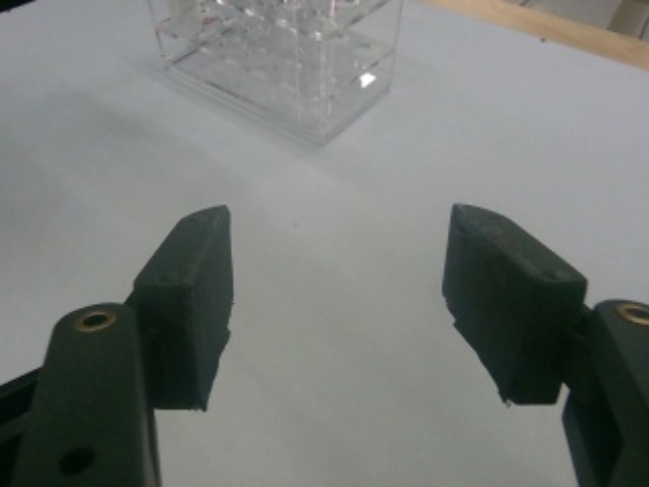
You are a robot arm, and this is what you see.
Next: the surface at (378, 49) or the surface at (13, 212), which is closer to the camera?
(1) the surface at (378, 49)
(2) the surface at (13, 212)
2
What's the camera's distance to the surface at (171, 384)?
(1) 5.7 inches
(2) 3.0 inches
2
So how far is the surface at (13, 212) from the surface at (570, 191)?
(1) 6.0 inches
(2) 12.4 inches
2
